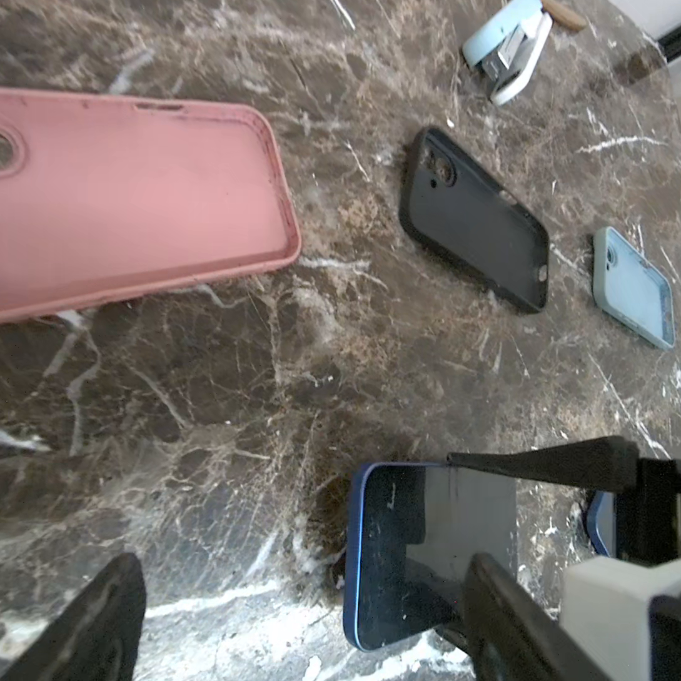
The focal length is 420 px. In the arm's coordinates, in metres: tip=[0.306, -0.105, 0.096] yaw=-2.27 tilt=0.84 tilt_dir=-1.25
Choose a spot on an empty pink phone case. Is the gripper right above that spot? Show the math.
Empty pink phone case: pixel (79, 202)
Spot straight below the gripper: (185, 518)
Gap right in the picture ≈ -0.049 m
Gap up in the picture ≈ 0.113 m
Picture right, in the arm's axes = (cos(yaw), sin(yaw)) = (cos(-2.27), sin(-2.27)) = (-0.644, -0.765)
Picture up, in the arm's axes = (-sin(yaw), cos(yaw)) = (0.765, -0.644)
Move = gap right * picture right + gap up * picture up = -0.049 * (-0.644, -0.765) + 0.113 * (0.765, -0.644) = (0.118, -0.035) m
Target = tip + move = (0.306, -0.105) + (0.118, -0.035) = (0.424, -0.140) m
Length of the move = sqrt(0.118^2 + (-0.035)^2) = 0.123 m
Lined up (within 0.02 m)? 0.123 >= 0.02, so no
